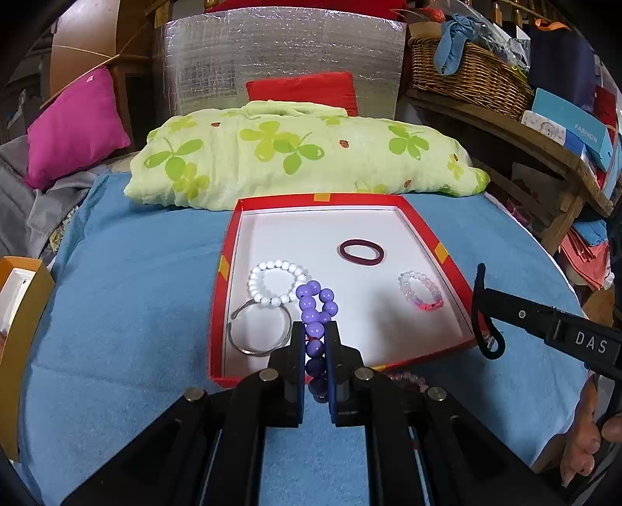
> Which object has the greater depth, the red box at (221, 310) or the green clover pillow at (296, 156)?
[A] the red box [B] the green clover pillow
[B]
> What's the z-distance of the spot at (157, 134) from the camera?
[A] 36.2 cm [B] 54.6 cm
[A]
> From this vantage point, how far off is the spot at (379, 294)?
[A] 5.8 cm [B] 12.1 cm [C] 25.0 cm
[C]
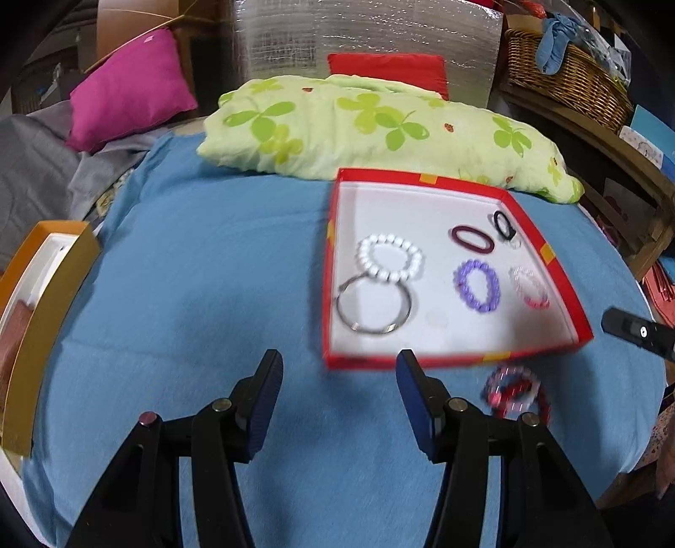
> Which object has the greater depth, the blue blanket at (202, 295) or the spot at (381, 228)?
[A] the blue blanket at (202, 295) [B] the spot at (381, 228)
[B]
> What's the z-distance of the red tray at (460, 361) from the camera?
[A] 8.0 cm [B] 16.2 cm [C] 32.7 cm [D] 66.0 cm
[B]
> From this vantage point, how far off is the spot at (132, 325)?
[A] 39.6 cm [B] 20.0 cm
[B]
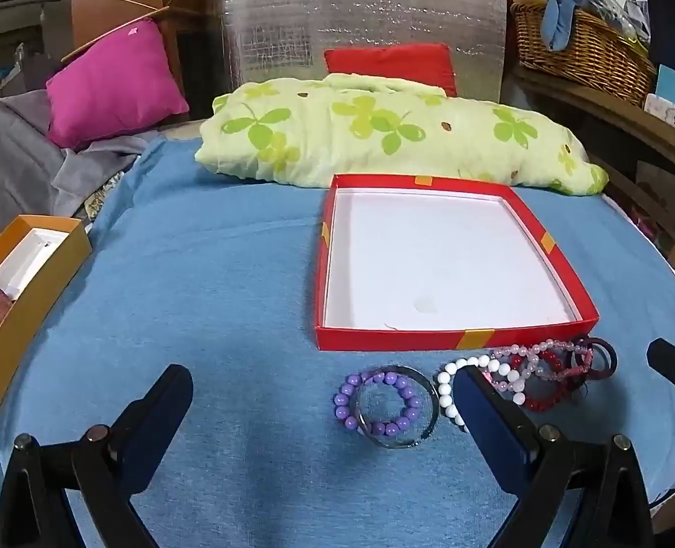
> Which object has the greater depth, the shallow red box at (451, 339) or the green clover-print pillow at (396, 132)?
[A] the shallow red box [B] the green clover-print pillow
[B]
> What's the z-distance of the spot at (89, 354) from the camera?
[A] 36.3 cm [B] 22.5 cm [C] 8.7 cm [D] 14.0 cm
[B]
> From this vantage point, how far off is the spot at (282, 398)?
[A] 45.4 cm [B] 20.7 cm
[B]
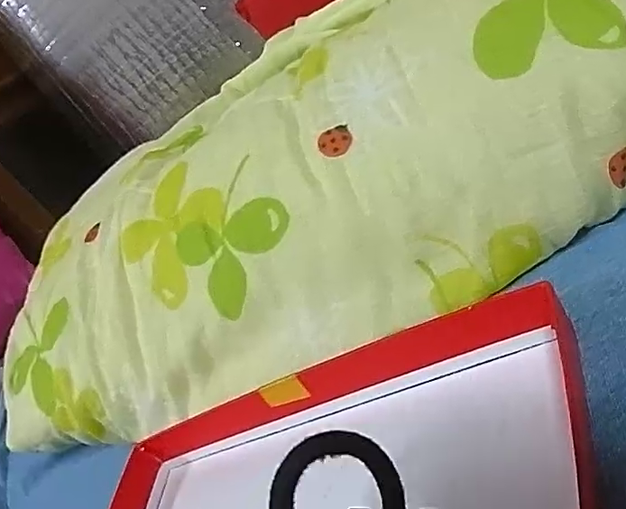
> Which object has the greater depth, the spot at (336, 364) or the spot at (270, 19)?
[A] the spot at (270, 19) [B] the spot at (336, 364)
[A]
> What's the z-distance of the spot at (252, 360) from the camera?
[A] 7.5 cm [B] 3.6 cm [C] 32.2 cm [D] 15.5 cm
[C]
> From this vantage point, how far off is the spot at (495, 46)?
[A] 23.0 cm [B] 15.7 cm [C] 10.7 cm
[A]
